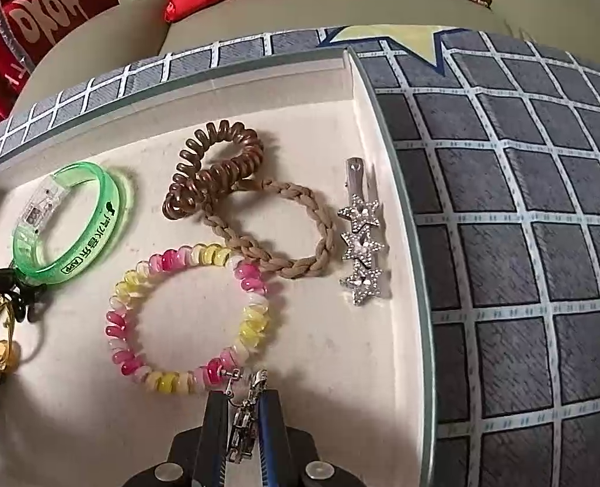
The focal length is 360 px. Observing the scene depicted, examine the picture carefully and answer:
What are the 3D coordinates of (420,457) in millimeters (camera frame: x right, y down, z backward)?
(37, 57, -84)

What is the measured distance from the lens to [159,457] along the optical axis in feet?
0.379

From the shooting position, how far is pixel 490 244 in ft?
0.464

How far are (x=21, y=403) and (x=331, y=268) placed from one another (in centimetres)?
17.2

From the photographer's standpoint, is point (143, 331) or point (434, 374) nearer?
point (434, 374)

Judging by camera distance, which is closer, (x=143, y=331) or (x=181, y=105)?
(x=143, y=331)

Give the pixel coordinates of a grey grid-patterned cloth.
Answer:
(571,265)

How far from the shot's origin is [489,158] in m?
0.162

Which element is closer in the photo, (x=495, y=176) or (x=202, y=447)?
(x=202, y=447)

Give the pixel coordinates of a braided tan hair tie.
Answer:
(279, 230)

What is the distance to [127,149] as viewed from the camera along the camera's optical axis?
0.647 feet

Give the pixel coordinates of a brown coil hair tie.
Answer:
(215, 165)

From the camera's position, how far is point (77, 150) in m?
0.197

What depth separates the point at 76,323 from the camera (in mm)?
147

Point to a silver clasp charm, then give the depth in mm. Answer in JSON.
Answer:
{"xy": [247, 428], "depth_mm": 115}

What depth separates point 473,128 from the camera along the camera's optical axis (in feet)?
0.563

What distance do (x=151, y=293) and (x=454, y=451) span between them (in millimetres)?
141

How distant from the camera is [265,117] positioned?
0.619ft

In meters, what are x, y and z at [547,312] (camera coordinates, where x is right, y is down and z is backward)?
(0.106, 0.022, -0.124)

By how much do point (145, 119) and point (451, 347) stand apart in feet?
0.632

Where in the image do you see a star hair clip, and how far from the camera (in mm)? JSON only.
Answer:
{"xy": [360, 244], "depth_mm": 142}
